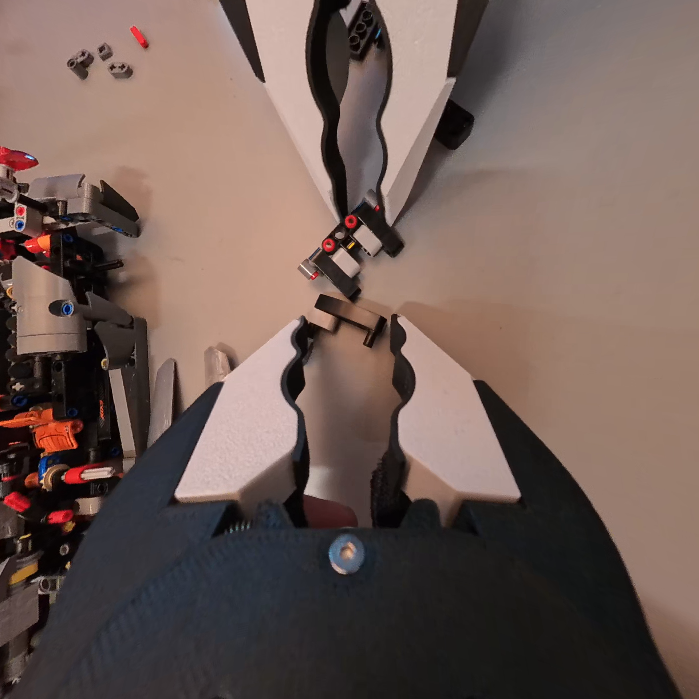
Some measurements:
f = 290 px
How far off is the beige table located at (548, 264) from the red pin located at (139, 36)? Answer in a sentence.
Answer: From the red pin located at (139, 36) to the beige table located at (548, 264) it is 11 in.
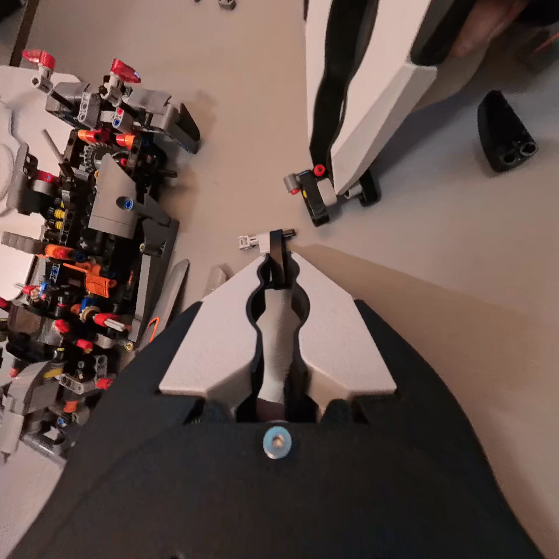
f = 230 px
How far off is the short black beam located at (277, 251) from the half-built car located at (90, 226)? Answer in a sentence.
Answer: From the half-built car located at (90, 226) to the short black beam located at (277, 251) it is 4 in.
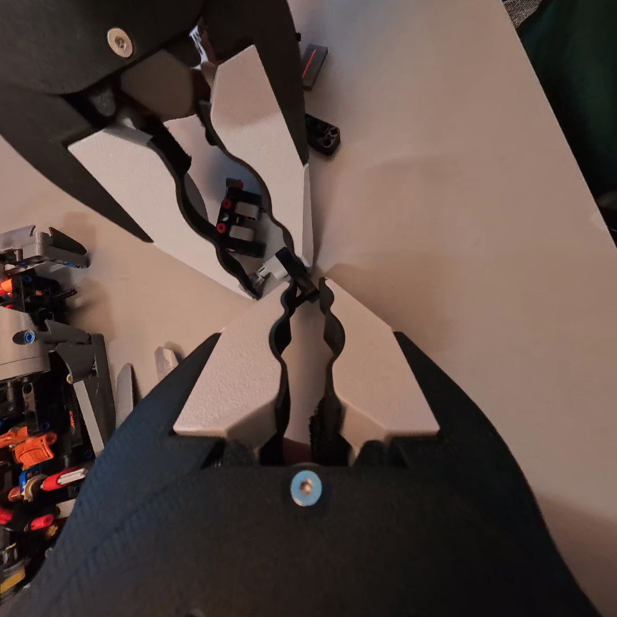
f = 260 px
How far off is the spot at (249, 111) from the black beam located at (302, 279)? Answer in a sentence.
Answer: From the black beam located at (302, 279) to the spot at (249, 111) it is 3 in.
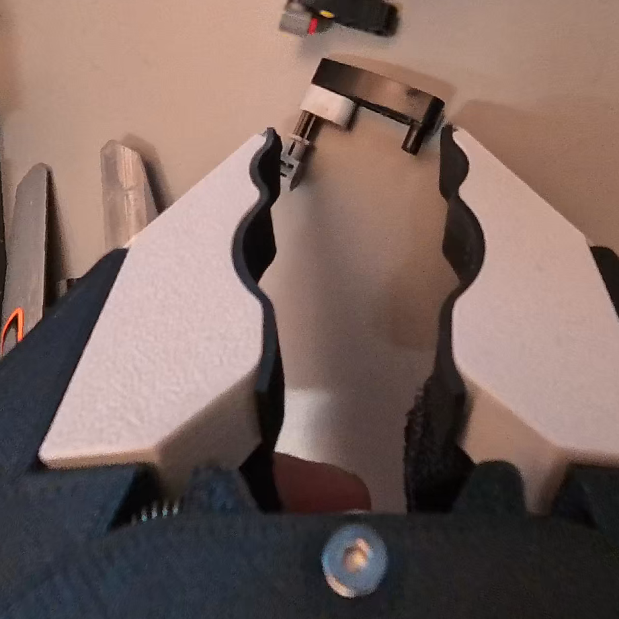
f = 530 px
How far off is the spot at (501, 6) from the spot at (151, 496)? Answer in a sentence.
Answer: From the spot at (151, 496) to the spot at (501, 6) it is 6 in.
